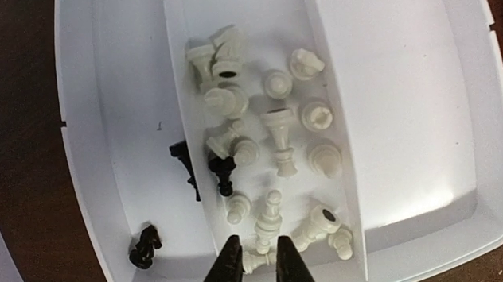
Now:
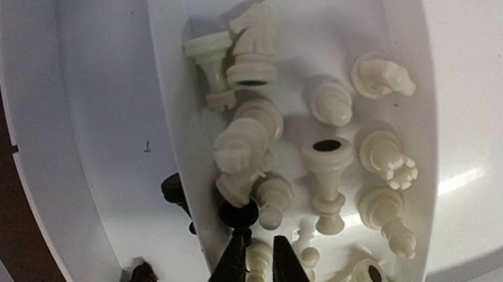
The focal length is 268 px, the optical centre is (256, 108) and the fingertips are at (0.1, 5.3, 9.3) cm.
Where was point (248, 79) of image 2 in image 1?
[225, 70]
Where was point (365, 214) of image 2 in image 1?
[311, 163]
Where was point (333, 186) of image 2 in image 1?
[284, 137]
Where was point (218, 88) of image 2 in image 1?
[207, 79]
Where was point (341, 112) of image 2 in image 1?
[282, 87]
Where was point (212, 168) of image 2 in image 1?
[204, 133]
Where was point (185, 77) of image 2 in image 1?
[187, 73]
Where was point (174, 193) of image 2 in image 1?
[178, 147]
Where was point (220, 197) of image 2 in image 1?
[209, 153]
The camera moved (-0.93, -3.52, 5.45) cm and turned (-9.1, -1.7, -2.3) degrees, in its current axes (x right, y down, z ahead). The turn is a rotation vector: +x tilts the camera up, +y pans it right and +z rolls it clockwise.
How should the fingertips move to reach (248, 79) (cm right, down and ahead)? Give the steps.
Match in image 1: (225, 70)
Lens distortion: small
Corrected for the turn = (225, 70) rotated by (9.1, 1.7, 2.3) degrees = (235, 24)
Shift in y = 24 - 79 = -55 px
Pixels from centre = 24 - 108 = -84 px
Depth = (focal length × move down - pixels from centre × move ahead) / shift = (268 × (-3.52) - (-84) × 5.45) / (-55) = (-943.36 - (-457.8)) / (-55) = -485.56 / (-55) = 8.8 cm
Right of the camera = (x - centre x) × depth / focal length = (248 - 256) × 8.8 / 268 = -0.3 cm
Down from the camera = (y - centre y) × depth / focal length = (79 - 108) × 8.8 / 268 = -1.0 cm
Offset = (right, down, depth) - fingertips = (-0.3, -1.0, 8.8) - (0.1, 5.3, 9.3) = (-0.4, -6.3, -0.5) cm
Between the fingers? no
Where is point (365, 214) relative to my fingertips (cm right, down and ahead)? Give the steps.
Match in image 1: (311, 163)
Lens distortion: too large to triangulate
Depth ≈ 9.9 cm
Right of the camera ≈ 4.5 cm
Down from the camera ≈ 4.4 cm
Offset = (right, down, depth) - fingertips = (4.5, 4.4, 9.9) - (0.1, 5.3, 9.3) = (4.4, -0.9, 0.6) cm
Between the fingers? maybe
